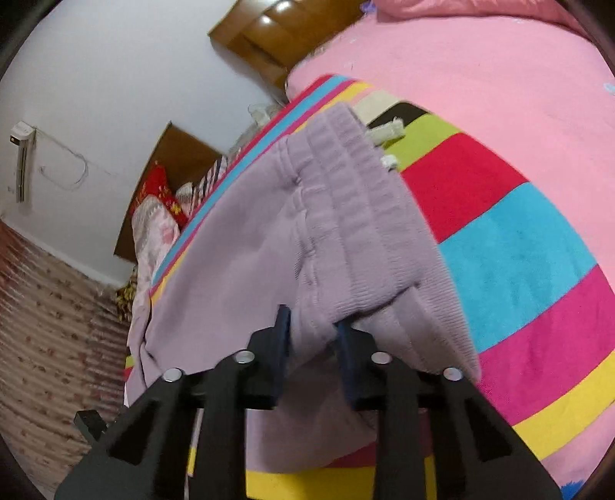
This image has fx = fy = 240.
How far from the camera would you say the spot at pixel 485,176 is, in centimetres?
~11.0 cm
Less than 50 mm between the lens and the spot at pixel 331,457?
no
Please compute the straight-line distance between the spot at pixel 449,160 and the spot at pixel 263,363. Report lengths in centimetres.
~16.1 cm
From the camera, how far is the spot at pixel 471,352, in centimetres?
~8.2 cm
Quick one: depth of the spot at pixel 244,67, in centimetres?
~115.5 cm
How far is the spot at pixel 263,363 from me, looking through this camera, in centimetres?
~7.9 cm
